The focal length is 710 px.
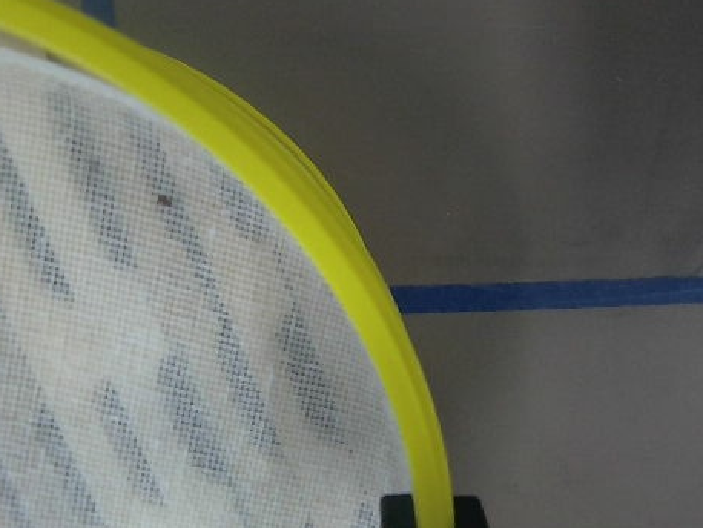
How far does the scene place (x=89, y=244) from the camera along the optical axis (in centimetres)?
16.7

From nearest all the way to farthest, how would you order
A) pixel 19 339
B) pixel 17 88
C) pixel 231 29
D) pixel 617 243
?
pixel 17 88, pixel 19 339, pixel 231 29, pixel 617 243

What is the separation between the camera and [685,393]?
261mm

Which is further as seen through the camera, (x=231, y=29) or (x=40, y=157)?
(x=231, y=29)

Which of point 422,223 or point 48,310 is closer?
point 48,310

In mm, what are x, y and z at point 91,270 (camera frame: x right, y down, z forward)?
(-61, 2, 169)

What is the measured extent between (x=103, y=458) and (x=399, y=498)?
7.7 cm

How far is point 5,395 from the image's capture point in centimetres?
17.9

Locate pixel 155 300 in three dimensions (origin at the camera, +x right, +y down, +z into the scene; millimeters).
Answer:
(-46, 9, 170)

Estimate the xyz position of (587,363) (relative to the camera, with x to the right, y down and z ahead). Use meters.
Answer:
(0.085, 0.036, 0.256)

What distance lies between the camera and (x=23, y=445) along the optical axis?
0.597 ft

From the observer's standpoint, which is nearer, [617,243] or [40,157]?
[40,157]

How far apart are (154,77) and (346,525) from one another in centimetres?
11.1

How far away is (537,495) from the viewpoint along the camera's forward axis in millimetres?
261

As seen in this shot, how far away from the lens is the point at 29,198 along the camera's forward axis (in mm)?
164

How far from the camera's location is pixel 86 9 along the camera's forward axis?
0.226 metres

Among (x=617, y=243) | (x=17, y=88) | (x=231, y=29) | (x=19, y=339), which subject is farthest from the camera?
(x=617, y=243)

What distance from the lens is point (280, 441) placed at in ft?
0.566

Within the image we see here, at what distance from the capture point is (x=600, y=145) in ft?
0.803

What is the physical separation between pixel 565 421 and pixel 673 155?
4.02 inches

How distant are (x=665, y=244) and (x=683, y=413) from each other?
65mm

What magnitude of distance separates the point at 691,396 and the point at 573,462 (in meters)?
0.051

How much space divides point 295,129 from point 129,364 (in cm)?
9.8
